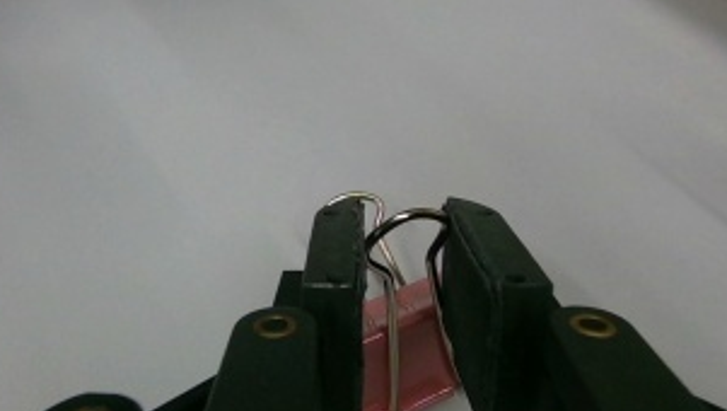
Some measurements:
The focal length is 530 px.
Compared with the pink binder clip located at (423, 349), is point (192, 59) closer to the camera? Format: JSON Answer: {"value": false}
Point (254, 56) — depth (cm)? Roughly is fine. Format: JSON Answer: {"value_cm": 18}
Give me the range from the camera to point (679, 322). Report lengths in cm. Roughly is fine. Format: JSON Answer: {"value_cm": 14}
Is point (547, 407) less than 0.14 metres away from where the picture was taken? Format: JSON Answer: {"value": true}
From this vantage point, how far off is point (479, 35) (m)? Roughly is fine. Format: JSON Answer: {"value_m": 0.19}
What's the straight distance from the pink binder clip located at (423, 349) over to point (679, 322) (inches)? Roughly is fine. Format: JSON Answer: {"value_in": 3}
